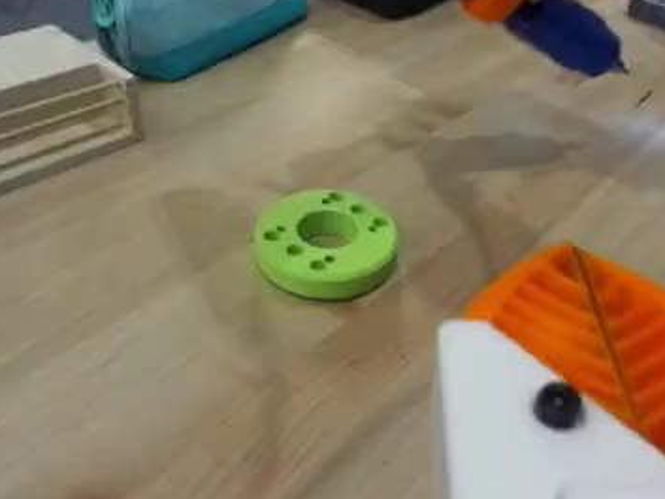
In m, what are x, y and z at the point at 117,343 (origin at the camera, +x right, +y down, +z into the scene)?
(-0.112, 0.050, 0.377)

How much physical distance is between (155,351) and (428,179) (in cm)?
23.8

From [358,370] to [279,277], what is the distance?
0.245 feet

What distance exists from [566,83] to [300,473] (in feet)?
1.591

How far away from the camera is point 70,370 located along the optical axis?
0.363m

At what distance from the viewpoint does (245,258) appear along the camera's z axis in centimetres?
43.4

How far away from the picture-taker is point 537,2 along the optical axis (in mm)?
431

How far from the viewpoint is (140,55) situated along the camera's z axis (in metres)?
0.584

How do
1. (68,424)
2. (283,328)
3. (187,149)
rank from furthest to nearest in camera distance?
(187,149)
(283,328)
(68,424)

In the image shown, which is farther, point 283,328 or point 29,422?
point 283,328

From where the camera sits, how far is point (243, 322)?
15.40 inches

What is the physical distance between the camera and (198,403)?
34.9cm

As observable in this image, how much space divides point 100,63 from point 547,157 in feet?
1.128

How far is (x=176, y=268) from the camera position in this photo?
0.424 m

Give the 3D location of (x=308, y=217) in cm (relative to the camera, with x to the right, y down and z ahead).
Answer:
(-1.5, -2.0, 43.7)

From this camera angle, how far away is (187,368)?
365 mm

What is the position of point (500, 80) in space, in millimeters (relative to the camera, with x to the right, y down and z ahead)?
(161, -163, 645)

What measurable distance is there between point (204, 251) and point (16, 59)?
0.688 ft

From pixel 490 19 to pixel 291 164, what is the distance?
177mm

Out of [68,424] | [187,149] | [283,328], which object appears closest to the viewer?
[68,424]

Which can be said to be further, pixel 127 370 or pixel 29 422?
pixel 127 370

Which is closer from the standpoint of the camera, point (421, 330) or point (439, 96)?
point (421, 330)

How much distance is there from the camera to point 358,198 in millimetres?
449
